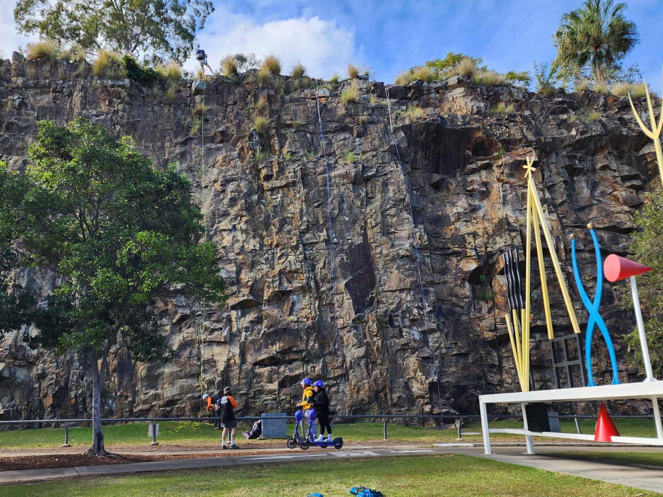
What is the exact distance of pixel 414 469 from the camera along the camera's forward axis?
8.16 m

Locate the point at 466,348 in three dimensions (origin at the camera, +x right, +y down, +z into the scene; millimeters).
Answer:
(6013, 4451, 22229)

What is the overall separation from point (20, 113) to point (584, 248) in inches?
1152

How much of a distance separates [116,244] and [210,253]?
8.16 feet

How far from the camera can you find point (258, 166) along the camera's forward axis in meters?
25.6

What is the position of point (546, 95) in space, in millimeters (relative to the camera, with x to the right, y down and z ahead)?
(12586, -8976, 29337)

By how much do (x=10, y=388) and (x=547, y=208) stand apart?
997 inches

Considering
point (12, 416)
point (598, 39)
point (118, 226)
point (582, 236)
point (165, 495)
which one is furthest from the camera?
point (598, 39)

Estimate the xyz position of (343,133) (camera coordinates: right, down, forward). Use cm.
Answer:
(64, -626, 2709)

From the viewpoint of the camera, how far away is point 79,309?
12.4 metres

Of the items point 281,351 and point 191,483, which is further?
point 281,351

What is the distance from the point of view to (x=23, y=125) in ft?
81.8

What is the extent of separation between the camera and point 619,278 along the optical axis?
7.00m

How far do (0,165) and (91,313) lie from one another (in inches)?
182

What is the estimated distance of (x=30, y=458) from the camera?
11071mm

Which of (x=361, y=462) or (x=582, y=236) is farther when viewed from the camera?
(x=582, y=236)

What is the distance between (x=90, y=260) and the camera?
41.5 feet

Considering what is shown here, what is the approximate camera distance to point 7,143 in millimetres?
24337

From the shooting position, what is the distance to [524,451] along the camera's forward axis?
37.2ft

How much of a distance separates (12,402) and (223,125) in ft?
52.9

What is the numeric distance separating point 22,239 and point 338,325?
41.9 feet

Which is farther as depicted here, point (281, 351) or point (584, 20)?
point (584, 20)

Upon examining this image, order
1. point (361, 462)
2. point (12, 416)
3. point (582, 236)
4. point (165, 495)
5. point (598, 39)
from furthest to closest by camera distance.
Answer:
point (598, 39), point (582, 236), point (12, 416), point (361, 462), point (165, 495)
